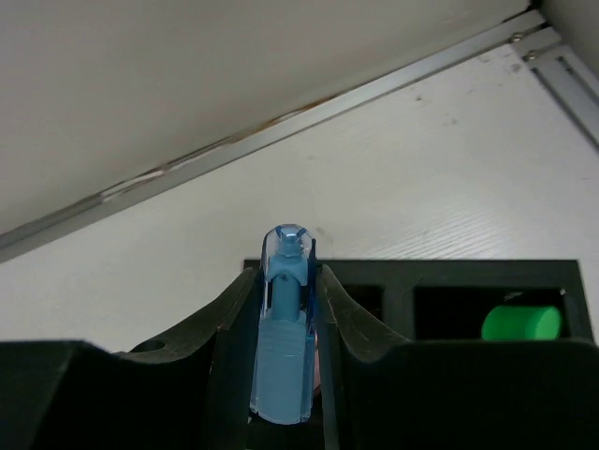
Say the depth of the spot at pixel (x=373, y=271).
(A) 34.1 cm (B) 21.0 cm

B

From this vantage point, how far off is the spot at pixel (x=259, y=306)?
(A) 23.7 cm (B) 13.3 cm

B

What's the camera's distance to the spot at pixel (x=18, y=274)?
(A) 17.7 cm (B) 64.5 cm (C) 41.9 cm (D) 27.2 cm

C

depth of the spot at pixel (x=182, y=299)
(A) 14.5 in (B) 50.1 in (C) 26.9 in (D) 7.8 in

A

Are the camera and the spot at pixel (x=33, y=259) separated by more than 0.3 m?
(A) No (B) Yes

B

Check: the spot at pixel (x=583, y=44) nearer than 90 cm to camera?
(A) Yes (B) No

A

